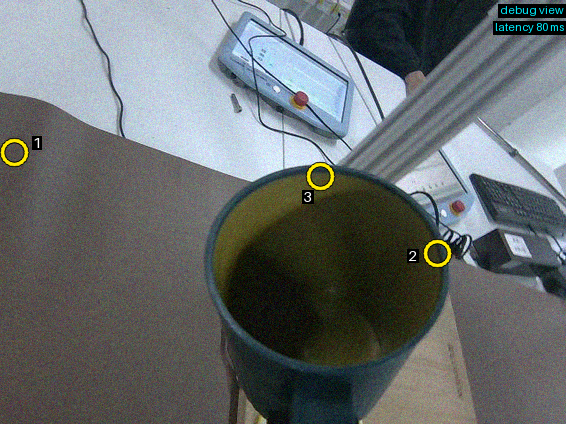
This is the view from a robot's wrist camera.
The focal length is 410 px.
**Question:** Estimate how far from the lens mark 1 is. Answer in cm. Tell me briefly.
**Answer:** The depth is 38.1 centimeters.

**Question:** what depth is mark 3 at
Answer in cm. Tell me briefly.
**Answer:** I'd say 14.9 centimeters.

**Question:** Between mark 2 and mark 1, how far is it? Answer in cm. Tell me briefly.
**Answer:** Looks like 39.7 centimeters.

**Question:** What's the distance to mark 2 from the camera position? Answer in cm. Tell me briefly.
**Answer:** 13.0 centimeters.

